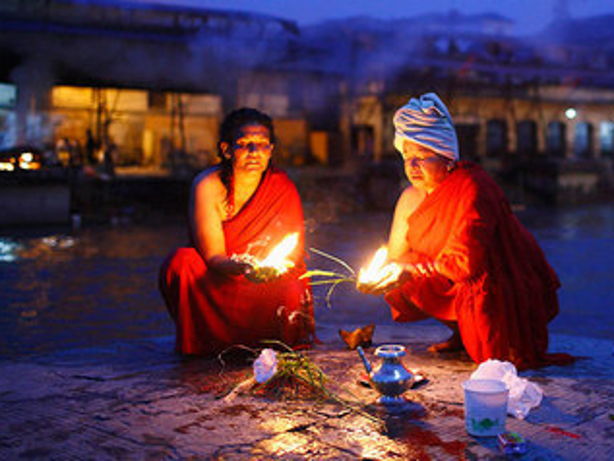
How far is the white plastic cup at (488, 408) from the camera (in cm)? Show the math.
Endpoints: (484, 379), (484, 437)
Actual size ≈ 25.5 cm
Apparent size = 437 − 379 = 58 px
Focal length ≈ 760 px
Depth = focal length × actual size ÷ apparent size = 760 × 25.5 ÷ 58 = 334.1 cm
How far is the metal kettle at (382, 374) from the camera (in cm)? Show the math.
Endpoints: (386, 344), (386, 404)
Actual size ≈ 29.6 cm
Apparent size = 404 − 344 = 60 px
Depth = focal length × actual size ÷ apparent size = 760 × 29.6 ÷ 60 = 374.9 cm
